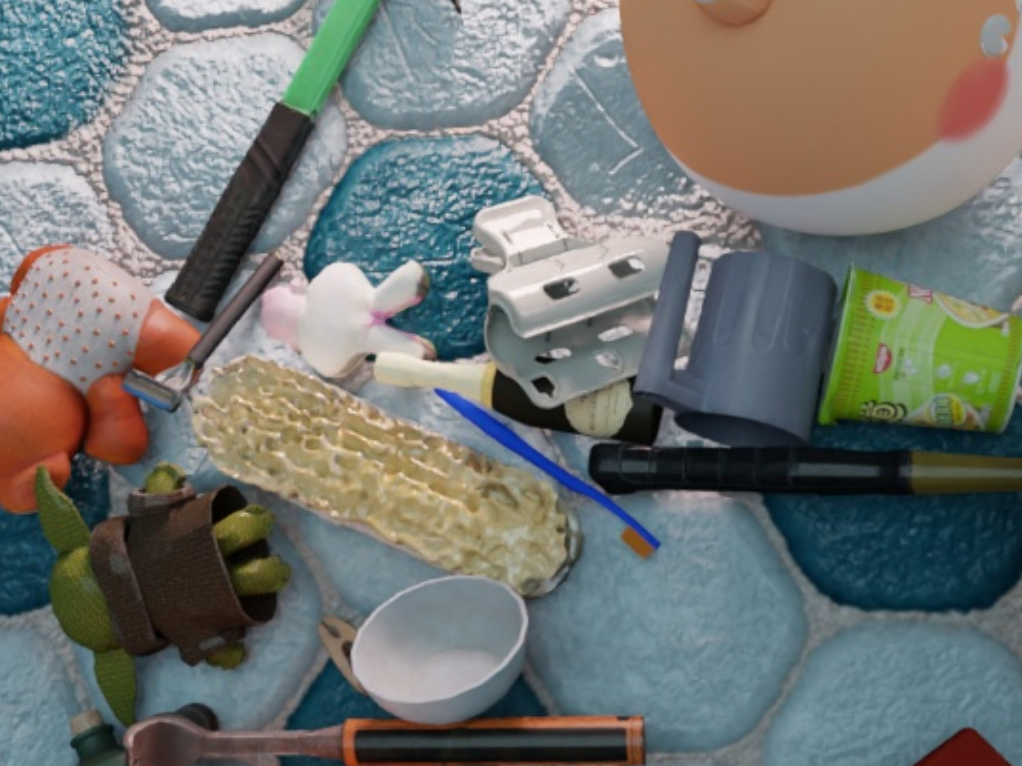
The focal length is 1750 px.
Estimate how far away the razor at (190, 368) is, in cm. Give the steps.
Opposite edges: (130, 392), (282, 261)
True span across the view ~ 13.2 cm
Apparent span = sqrt((282 - 130)**2 + (392 - 261)**2) = 201 px
Depth = focal length * true span / apparent span = 1750 * 13.2 / 201 = 114.9 cm
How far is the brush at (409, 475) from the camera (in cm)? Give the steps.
Opposite edges: (192, 394), (572, 562)
True span across the view ~ 26.3 cm
Apparent span = sqrt((572 - 192)**2 + (562 - 394)**2) = 415 px
Depth = focal length * true span / apparent span = 1750 * 26.3 / 415 = 110.9 cm
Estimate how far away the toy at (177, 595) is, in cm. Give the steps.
Opposite edges: (135, 490), (135, 720)
True span across the view ~ 14.6 cm
Apparent span = 720 - 490 = 230 px
Depth = focal length * true span / apparent span = 1750 * 14.6 / 230 = 111.1 cm
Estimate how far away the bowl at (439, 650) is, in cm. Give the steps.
Opposite edges: (350, 650), (524, 650)
True span across the view ~ 10.2 cm
Apparent span = 524 - 350 = 174 px
Depth = focal length * true span / apparent span = 1750 * 10.2 / 174 = 102.6 cm
